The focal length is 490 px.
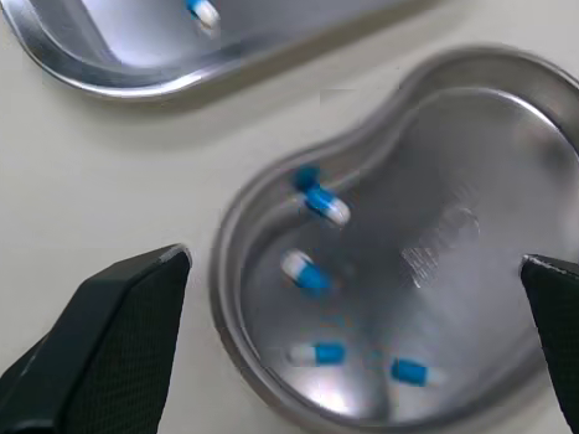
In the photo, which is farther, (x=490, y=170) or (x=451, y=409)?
(x=490, y=170)

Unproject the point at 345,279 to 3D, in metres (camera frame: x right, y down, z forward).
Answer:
(0.021, 0.023, 0.178)

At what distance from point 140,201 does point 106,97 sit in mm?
39

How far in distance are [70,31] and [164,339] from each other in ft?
0.547

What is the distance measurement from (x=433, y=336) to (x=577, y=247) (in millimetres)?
73

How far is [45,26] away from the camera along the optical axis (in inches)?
7.39

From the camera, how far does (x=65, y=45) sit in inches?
7.57

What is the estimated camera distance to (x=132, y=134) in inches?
7.67

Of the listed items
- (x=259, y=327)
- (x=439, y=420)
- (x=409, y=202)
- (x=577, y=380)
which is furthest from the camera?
(x=409, y=202)

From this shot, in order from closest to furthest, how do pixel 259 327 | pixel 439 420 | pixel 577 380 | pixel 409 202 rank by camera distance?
pixel 577 380 → pixel 439 420 → pixel 259 327 → pixel 409 202

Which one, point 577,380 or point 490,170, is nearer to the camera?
point 577,380

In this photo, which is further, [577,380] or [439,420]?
[439,420]

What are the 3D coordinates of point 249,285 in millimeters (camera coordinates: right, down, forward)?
(-14, 25, 174)

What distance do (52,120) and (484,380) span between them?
0.622 feet

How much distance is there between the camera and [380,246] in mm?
184

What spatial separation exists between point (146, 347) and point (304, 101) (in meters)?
0.148

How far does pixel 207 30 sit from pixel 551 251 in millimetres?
172

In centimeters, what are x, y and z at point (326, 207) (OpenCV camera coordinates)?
(1.4, -0.3, 18.4)

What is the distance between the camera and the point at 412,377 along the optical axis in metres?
0.164

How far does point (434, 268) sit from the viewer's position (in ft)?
0.601

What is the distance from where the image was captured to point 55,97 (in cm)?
20.0

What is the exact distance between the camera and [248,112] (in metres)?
0.202

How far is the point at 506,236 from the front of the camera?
0.622 ft
